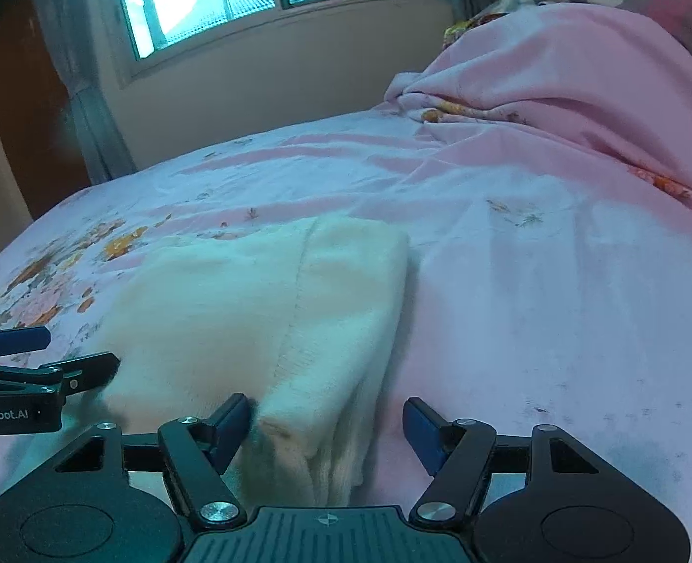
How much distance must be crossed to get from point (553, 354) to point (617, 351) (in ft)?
0.120

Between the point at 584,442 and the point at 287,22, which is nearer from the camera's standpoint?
the point at 584,442

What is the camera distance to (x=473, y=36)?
44.3 cm

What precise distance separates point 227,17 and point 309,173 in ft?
4.873

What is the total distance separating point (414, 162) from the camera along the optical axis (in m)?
0.390

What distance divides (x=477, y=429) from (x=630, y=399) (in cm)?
9.8

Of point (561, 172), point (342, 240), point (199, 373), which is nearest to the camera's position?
point (199, 373)

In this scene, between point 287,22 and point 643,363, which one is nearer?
point 643,363

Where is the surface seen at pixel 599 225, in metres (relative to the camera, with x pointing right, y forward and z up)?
(0.190, 0.225, 0.046)

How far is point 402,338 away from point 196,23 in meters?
1.863

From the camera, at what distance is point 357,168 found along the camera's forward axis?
1.373 ft

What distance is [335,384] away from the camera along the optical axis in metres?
0.119

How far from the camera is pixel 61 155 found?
4.972 ft

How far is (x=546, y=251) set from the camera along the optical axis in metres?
0.211

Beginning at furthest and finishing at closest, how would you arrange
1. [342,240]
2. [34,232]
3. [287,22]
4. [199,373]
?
[287,22] → [34,232] → [342,240] → [199,373]

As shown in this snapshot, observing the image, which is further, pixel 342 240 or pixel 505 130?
pixel 505 130

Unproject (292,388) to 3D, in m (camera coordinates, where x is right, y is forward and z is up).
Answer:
(-0.018, 0.120, -0.036)

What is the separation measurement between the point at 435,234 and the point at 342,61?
1.381 meters

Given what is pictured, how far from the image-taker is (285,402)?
112 mm

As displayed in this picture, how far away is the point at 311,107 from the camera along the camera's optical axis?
1419 mm

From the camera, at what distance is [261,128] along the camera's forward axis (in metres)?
1.479

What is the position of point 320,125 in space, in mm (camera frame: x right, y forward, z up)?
(-54, 756, 347)

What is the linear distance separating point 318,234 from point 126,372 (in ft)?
0.411
